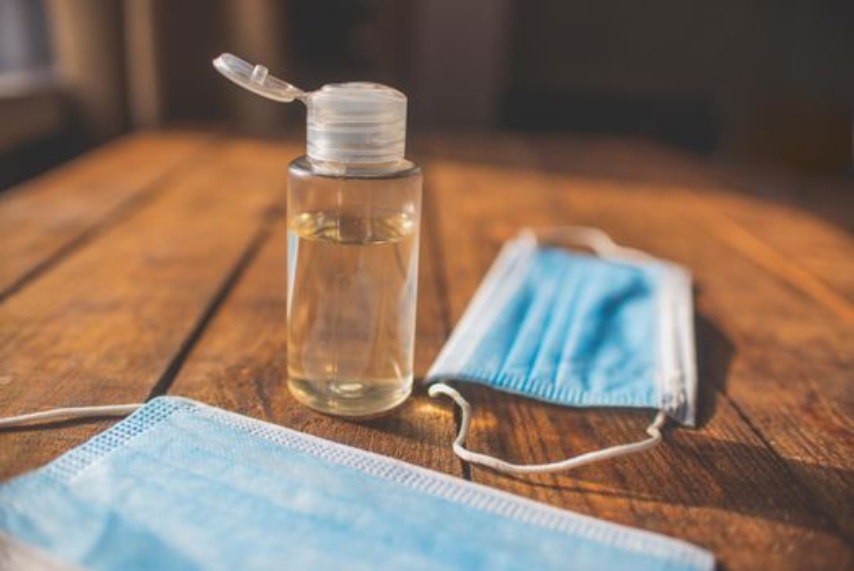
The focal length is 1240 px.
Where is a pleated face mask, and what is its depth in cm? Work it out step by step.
Location: (576, 335)
Edges: (445, 345), (693, 331)
Size in pixels = √((693 - 445)² + (345 - 331)²) = 248 px
Actual size ≈ 9.2 cm
Depth = focal length · actual size / size in pixels = 1240 · 9.2 / 248 = 46.0 cm
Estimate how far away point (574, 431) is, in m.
0.38
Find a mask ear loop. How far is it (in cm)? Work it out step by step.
Location: (541, 467)
Edges: (457, 434), (660, 441)
Size in pixels = √((660 - 457)² + (441 - 434)²) = 203 px
Actual size ≈ 6.2 cm
Depth = focal length · actual size / size in pixels = 1240 · 6.2 / 203 = 37.9 cm
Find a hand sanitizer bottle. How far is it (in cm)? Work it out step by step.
Location: (347, 247)
Edges: (334, 84), (360, 416)
Size in pixels = √((360 - 334)² + (416 - 84)²) = 333 px
Actual size ≈ 10.2 cm
Depth = focal length · actual size / size in pixels = 1240 · 10.2 / 333 = 38.0 cm
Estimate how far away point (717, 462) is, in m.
0.37
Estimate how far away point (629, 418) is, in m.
0.39
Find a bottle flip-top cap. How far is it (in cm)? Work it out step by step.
Location: (334, 115)
Edges: (214, 64), (404, 142)
Size in pixels = √((404 - 214)² + (142 - 64)²) = 205 px
Actual size ≈ 6.0 cm
Depth = focal length · actual size / size in pixels = 1240 · 6.0 / 205 = 36.3 cm
